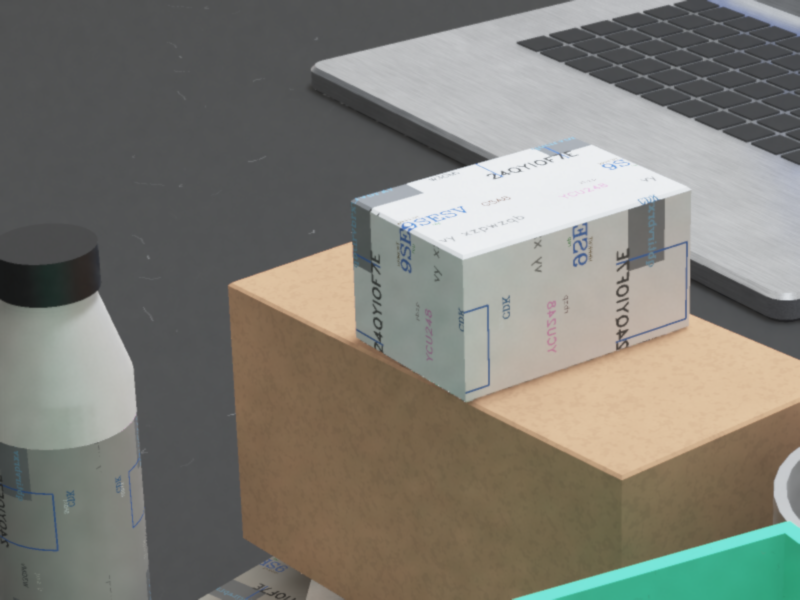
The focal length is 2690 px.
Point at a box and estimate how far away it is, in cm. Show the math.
Pixel: (521, 266)
Opposite edges: (355, 316), (690, 220)
Apparent size = √((690 - 355)² + (316 - 220)²) = 348 px
Real size ≈ 9.4 cm
Depth = focal length · real size / apparent size = 2690 · 9.4 / 348 = 72.7 cm
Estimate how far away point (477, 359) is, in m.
0.692
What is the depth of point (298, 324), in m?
0.749
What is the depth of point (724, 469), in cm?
68.1
